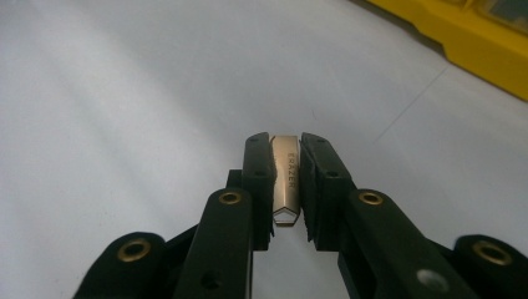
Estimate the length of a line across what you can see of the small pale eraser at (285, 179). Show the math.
Actual size: about 3.2 cm
Opposite edges: (285, 136), (285, 226)
Size in the image = 226 - 136 = 90 px
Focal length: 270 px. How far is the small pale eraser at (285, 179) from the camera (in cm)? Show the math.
Depth = focal length * actual size / size in the image = 270 * 3.2 / 90 = 9.6 cm
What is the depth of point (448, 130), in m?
0.149
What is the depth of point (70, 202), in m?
0.138
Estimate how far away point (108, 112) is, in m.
0.164
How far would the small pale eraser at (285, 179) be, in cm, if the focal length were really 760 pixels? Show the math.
Depth = focal length * actual size / size in the image = 760 * 3.2 / 90 = 27.0 cm
